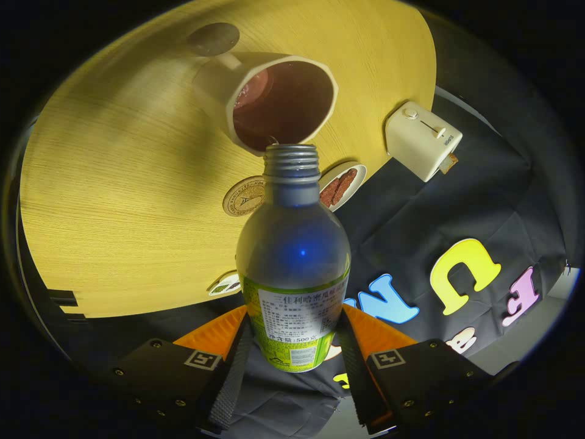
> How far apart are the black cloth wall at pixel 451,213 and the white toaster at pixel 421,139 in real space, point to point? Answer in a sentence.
The distance of the black cloth wall at pixel 451,213 from the white toaster at pixel 421,139 is about 43.5 cm.
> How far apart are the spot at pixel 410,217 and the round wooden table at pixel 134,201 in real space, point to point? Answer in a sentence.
The distance of the spot at pixel 410,217 from the round wooden table at pixel 134,201 is about 80.2 cm.
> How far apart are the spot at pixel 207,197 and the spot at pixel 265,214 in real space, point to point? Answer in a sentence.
The distance of the spot at pixel 207,197 from the spot at pixel 265,214 is about 23.0 cm.
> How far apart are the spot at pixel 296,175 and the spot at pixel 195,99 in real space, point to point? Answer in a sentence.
The distance of the spot at pixel 296,175 from the spot at pixel 195,99 is about 18.9 cm.
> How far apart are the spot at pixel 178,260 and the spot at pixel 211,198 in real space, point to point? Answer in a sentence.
The distance of the spot at pixel 178,260 from the spot at pixel 211,198 is about 16.6 cm.
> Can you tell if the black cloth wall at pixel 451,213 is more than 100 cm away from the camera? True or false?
false
